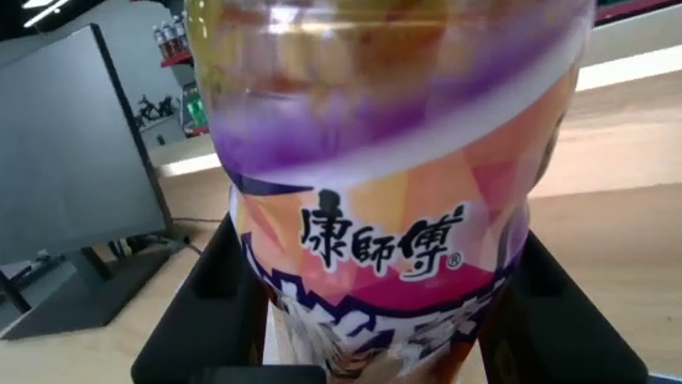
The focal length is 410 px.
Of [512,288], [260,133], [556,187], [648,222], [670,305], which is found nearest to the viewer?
[260,133]

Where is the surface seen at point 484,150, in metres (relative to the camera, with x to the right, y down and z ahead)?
(0.021, -0.006, 0.061)

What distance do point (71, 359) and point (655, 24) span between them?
75.5 cm

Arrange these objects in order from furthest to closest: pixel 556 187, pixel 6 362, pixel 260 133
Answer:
pixel 6 362
pixel 556 187
pixel 260 133

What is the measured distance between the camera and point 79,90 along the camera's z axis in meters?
0.55

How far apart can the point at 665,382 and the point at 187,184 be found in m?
0.70

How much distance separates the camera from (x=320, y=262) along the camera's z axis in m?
0.07

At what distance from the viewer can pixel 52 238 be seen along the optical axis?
65.9cm

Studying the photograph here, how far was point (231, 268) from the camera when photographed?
0.294ft

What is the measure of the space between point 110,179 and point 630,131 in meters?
0.65

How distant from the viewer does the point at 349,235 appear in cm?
6.6

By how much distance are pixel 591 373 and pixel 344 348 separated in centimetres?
4.2

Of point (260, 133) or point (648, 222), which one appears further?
point (648, 222)

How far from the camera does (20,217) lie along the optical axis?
2.182 ft

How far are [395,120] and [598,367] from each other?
5.4cm

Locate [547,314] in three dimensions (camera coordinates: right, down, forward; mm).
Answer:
(39, 23, 78)

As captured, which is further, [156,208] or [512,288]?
[156,208]

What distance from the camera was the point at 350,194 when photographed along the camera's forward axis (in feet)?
0.21

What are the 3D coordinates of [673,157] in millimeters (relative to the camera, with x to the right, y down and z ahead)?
(342, -36, 422)

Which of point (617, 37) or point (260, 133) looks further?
point (617, 37)

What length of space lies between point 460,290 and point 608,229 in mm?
417

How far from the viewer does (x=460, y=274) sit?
73 mm

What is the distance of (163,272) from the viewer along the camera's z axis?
0.68m
